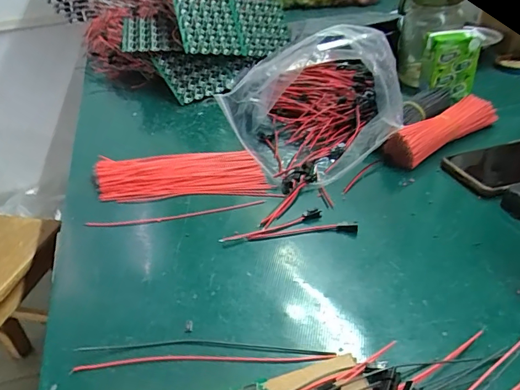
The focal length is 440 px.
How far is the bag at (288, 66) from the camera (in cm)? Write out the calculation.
Edge pixels: (246, 151), (384, 34)
Actual span ≈ 21.8 cm
Apparent span = √((384 - 246)² + (151 - 34)²) = 181 px
Distance from the camera = focal length · actual span / apparent span = 440 · 21.8 / 181 = 53.0 cm
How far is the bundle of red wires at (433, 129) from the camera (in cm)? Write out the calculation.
Edge pixels: (386, 160), (490, 101)
Actual span ≈ 14.3 cm
Apparent span = √((490 - 386)² + (160 - 101)²) = 120 px
Distance from the camera = focal length · actual span / apparent span = 440 · 14.3 / 120 = 52.4 cm
